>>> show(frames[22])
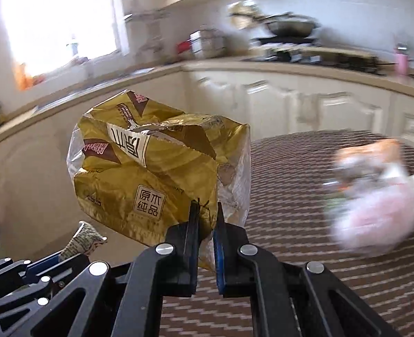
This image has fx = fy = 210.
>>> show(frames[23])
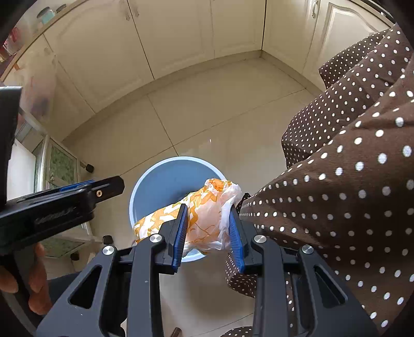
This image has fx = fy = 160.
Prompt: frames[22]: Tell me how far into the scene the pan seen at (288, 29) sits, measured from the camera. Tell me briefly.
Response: Somewhere near 0.904 m.

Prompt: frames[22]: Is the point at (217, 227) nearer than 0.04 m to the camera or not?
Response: no

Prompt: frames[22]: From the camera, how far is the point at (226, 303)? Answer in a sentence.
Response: The camera is 0.164 m from the point at (226, 303).

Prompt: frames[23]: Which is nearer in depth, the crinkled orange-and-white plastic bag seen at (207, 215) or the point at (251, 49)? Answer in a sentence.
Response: Pretty sure it's the crinkled orange-and-white plastic bag seen at (207, 215).

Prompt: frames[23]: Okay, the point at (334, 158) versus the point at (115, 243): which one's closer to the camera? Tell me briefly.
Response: Going with the point at (334, 158).

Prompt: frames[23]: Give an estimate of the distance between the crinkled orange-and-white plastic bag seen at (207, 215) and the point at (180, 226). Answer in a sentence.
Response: I'd say 0.026 m.

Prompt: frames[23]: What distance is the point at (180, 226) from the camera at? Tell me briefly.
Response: Somewhere near 0.092 m.

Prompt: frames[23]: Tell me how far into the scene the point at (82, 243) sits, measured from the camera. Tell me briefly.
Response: About 0.419 m.

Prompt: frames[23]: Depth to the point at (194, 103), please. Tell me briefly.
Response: Depth: 0.816 m.

